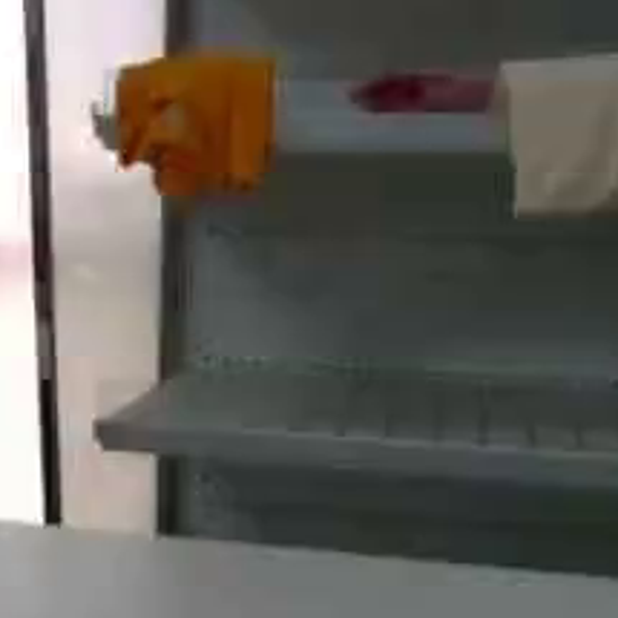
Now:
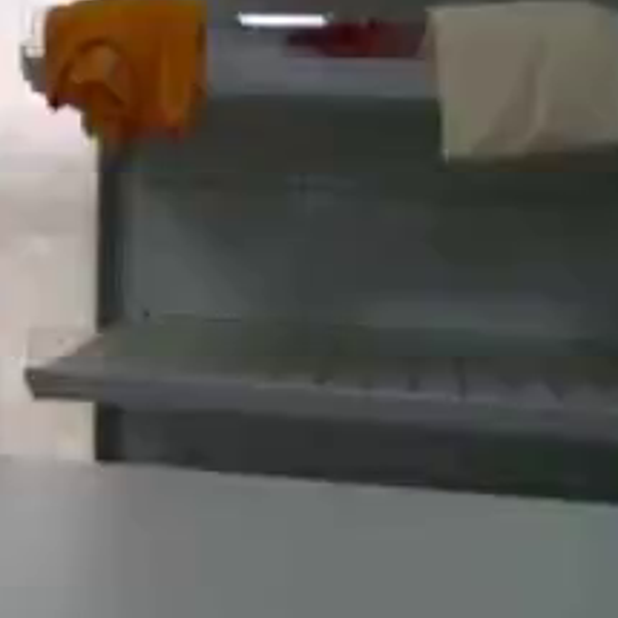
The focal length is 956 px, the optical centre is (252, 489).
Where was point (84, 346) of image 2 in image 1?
[147, 396]
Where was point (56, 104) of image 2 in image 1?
[126, 162]
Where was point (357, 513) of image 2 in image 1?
[453, 595]
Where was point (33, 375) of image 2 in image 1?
[101, 428]
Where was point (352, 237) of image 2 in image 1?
[415, 283]
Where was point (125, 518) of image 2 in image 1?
[218, 602]
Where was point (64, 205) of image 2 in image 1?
[126, 251]
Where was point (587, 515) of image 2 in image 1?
out of view
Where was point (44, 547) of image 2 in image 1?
out of view
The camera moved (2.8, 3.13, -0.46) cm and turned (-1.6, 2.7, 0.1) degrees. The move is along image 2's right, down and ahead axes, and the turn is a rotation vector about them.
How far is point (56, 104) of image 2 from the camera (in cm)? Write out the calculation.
In image 1: (126, 162)
Lens distortion: small
With the camera's turn undone = (126, 162) rotated by (1.6, -2.7, -0.1) degrees = (78, 130)
Shift in y = 130 − 104 = 26 px
Pixels from centre = 130 − 489 = -359 px
Depth = (focal length × move down − pixels from centre × move ahead) / shift = (956 × 3.13 − (-359) × (-0.46)) / 26 = (2992.28 − 165.14) / 26 = 2827.14 / 26 = 108.7 cm
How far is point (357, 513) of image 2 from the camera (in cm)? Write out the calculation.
In image 1: (453, 595)
Lens distortion: small
With the camera's turn undone = (453, 595) rotated by (1.6, -2.7, -0.1) degrees = (406, 567)
Shift in y = 567 − 513 = 54 px
Pixels from centre = 567 − 489 = 78 px
Depth = (focal length × move down − pixels from centre × move ahead) / shift = (956 × 3.13 − 78 × (-0.46)) / 54 = (2992.28 − (-35.88)) / 54 = 3028.16 / 54 = 56.1 cm
